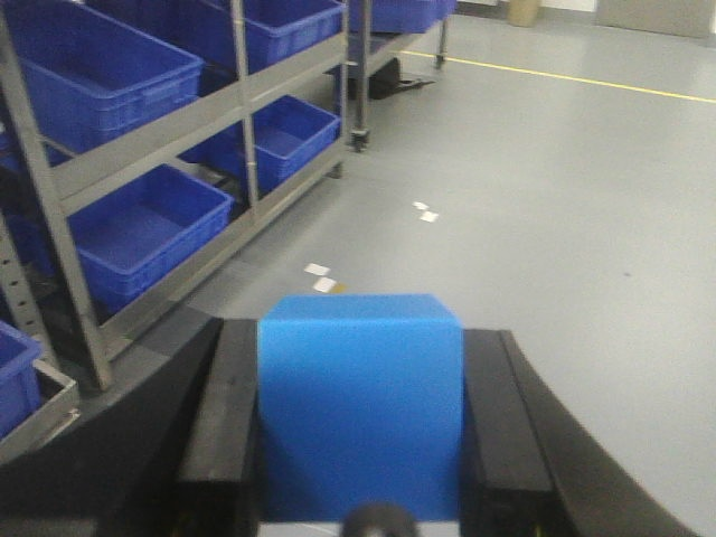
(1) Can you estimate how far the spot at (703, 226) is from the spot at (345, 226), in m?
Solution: 1.3 m.
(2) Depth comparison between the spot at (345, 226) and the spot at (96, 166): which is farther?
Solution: The spot at (345, 226).
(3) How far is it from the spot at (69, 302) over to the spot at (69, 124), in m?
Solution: 0.4 m.
